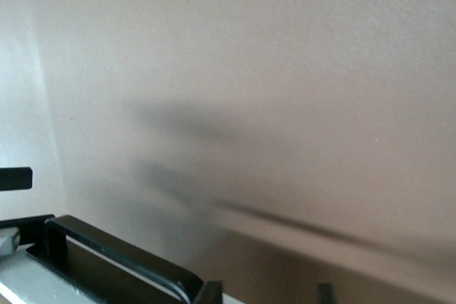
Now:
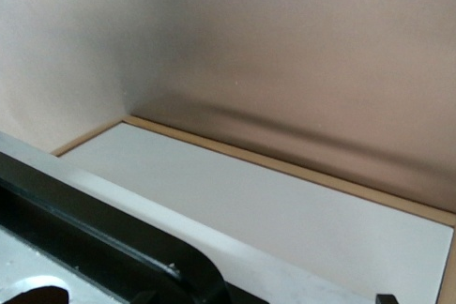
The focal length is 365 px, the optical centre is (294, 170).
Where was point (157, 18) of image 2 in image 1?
[198, 225]
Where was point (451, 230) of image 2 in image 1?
out of view
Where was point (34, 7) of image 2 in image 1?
[115, 201]
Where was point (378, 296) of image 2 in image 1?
on the gripper
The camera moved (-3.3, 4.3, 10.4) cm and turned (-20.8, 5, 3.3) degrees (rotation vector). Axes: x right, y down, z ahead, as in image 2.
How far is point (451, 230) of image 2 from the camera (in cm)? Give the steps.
Same point in image 1: out of view, so can't triangulate
Depth by eye ~ 23.0 cm
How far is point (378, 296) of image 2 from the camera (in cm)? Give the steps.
Same point in image 1: it moves with the camera, so can't triangulate
Depth by eye ~ 14.5 cm
